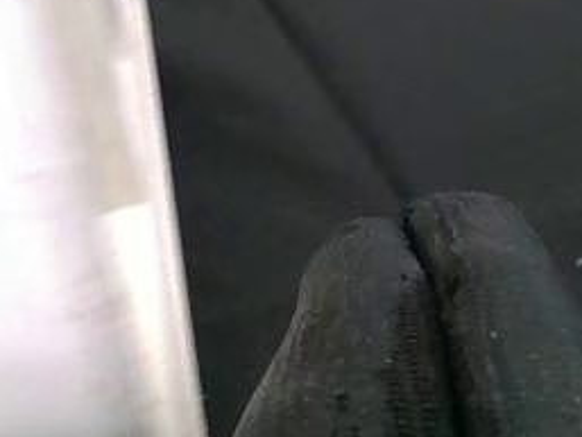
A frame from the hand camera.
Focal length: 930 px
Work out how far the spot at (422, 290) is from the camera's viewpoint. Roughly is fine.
8 centimetres
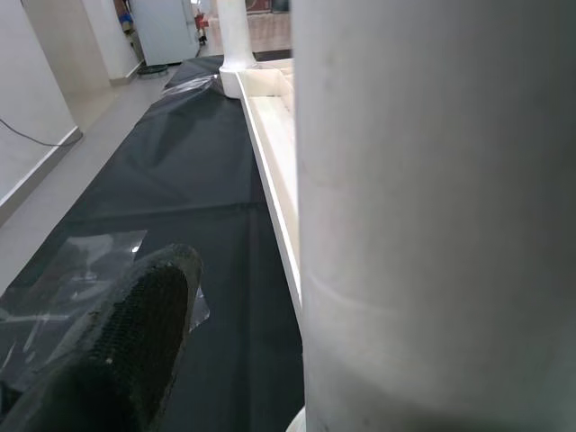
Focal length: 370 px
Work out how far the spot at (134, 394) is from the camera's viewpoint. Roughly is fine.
6 centimetres
